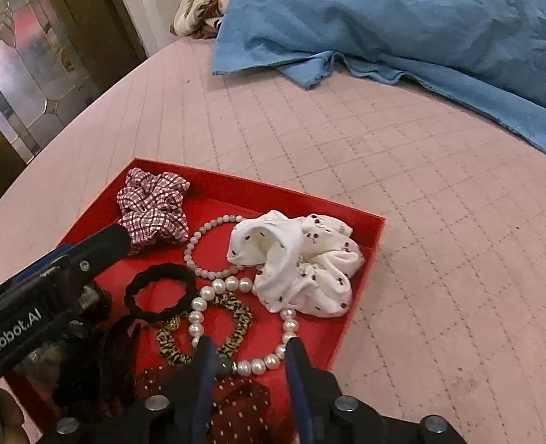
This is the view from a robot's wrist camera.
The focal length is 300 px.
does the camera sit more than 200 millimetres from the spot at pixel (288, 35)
yes
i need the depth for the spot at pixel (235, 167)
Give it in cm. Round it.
30 centimetres
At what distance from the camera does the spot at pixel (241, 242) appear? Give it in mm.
174 millimetres
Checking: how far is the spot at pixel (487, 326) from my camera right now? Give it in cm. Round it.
16 centimetres
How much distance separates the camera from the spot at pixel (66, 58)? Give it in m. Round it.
0.69 metres
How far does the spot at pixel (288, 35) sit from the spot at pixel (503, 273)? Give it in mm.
436 millimetres
